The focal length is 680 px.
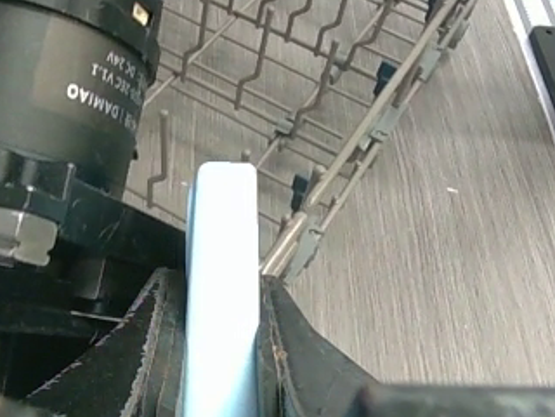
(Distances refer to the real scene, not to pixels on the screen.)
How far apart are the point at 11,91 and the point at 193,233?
0.042 meters

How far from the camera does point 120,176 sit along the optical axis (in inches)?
5.69

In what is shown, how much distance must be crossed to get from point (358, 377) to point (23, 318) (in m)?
0.057

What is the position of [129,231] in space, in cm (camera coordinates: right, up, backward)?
(-2.9, -0.5, -13.0)

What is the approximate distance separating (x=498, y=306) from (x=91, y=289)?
1.202ft

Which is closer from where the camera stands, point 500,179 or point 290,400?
point 290,400

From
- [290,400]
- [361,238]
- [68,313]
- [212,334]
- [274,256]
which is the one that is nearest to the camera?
[290,400]

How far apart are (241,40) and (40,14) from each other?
1.430 ft

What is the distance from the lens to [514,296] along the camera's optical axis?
45.4 centimetres

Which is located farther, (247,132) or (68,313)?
(247,132)

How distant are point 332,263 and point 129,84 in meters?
0.315

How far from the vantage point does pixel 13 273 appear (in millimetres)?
108

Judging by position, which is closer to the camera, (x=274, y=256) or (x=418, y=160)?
(x=274, y=256)

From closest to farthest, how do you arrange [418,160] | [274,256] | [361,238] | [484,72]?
[274,256] < [361,238] < [418,160] < [484,72]

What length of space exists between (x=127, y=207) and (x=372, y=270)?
0.332 m

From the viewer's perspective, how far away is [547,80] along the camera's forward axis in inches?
23.40

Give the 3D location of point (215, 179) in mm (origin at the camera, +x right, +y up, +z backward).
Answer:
(-11, 5, -123)

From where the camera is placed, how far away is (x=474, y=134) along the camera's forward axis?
21.36 inches

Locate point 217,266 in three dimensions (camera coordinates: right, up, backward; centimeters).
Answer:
(-1.0, -1.0, -11.2)

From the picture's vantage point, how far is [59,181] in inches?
3.93

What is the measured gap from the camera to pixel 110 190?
140 millimetres

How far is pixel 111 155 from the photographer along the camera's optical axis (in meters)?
0.139

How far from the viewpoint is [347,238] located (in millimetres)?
457
